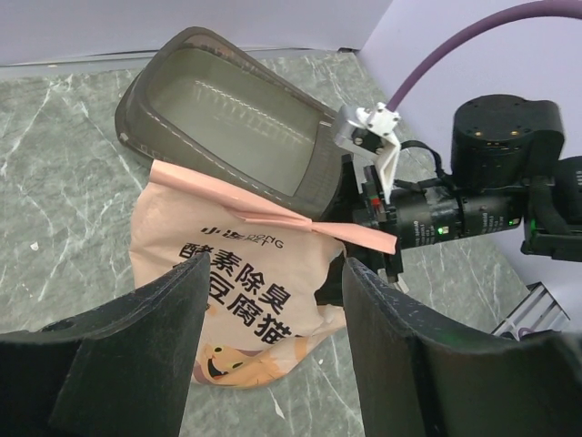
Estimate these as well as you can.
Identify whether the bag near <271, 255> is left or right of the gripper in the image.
left
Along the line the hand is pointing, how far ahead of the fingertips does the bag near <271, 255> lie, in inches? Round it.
about 3 in
